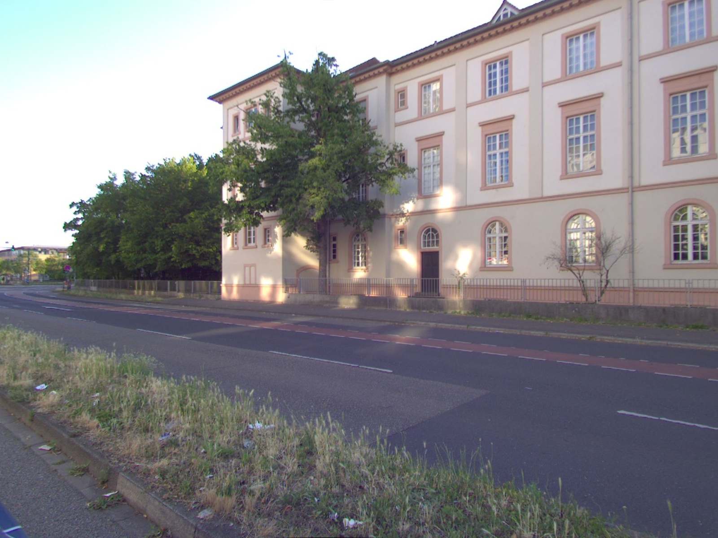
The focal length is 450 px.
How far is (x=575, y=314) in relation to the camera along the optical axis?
50.0 feet

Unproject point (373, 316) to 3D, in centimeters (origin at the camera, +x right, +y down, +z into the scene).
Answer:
(54, 183, 1784)

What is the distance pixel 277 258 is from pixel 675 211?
1787 centimetres

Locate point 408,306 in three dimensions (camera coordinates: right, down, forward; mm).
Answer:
(2060, 1551, 19308)

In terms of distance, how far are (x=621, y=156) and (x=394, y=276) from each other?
11625mm

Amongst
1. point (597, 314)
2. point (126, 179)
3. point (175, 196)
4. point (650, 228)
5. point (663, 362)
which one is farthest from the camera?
point (126, 179)

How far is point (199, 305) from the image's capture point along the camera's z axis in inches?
1017

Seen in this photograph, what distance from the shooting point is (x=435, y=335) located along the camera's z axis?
12596 mm

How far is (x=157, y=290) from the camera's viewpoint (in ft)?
116

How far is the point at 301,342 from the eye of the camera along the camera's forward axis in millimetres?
10443

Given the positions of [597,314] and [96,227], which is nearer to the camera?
[597,314]

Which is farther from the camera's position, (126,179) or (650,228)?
(126,179)

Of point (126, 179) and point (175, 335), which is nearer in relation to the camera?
point (175, 335)

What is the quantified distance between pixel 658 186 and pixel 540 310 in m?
6.70

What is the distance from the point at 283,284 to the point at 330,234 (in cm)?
463

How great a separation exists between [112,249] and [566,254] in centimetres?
3464

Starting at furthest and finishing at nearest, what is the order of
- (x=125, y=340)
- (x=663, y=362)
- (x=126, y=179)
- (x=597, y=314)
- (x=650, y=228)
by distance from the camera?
(x=126, y=179)
(x=650, y=228)
(x=597, y=314)
(x=125, y=340)
(x=663, y=362)

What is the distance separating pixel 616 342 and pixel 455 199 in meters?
12.4

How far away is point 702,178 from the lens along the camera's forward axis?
16.6m

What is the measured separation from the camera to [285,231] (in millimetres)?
24720

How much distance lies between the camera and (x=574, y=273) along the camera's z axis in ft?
63.0

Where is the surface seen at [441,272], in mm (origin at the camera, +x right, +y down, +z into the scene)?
(4161, 162, 22976)

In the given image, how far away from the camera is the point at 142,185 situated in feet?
120
